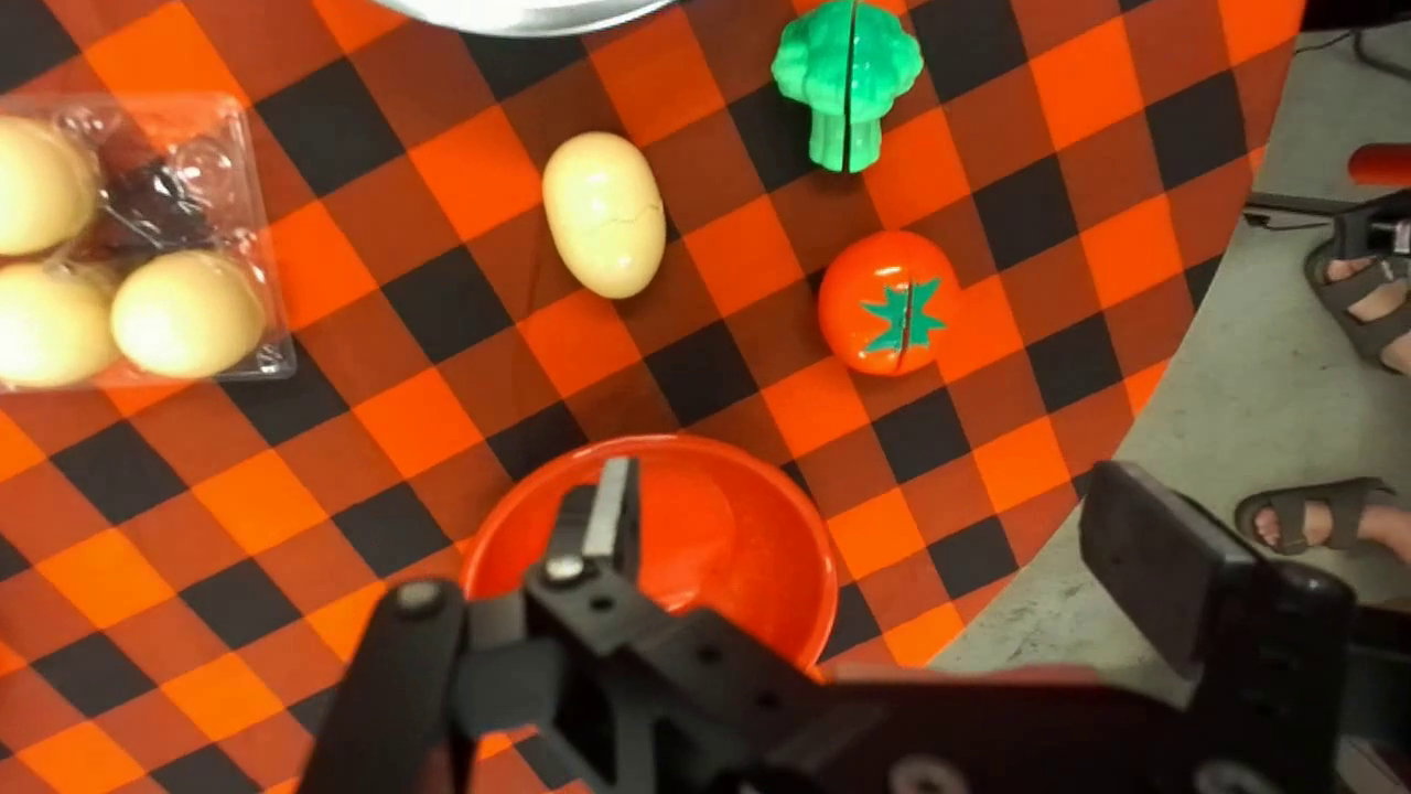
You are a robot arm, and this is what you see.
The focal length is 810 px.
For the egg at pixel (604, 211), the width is 4.3 cm.
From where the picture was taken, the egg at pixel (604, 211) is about 29.1 cm away.
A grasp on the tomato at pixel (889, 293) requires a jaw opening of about 5.6 cm.
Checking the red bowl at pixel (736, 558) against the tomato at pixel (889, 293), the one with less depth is the tomato.
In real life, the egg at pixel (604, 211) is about 6.1 cm long.
